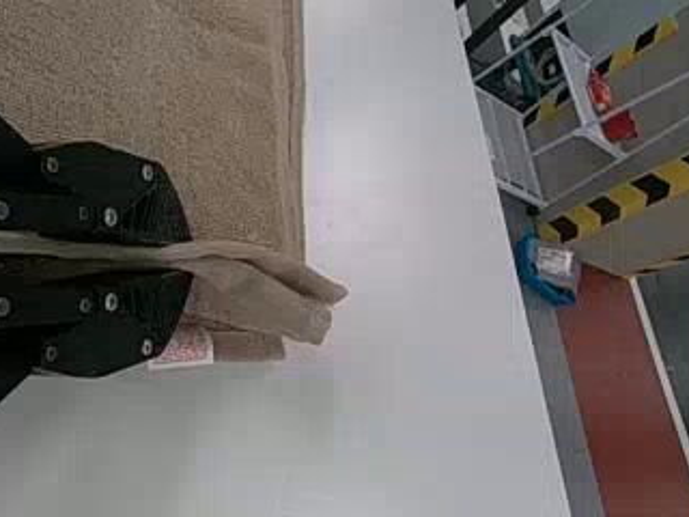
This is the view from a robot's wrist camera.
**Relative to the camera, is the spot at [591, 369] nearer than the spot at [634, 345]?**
yep

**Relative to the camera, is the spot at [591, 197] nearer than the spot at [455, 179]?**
nope

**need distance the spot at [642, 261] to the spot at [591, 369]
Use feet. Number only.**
2.4

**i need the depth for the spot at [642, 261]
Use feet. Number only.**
7.7

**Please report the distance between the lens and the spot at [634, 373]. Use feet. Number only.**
7.3

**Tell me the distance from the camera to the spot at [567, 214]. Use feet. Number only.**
6.8

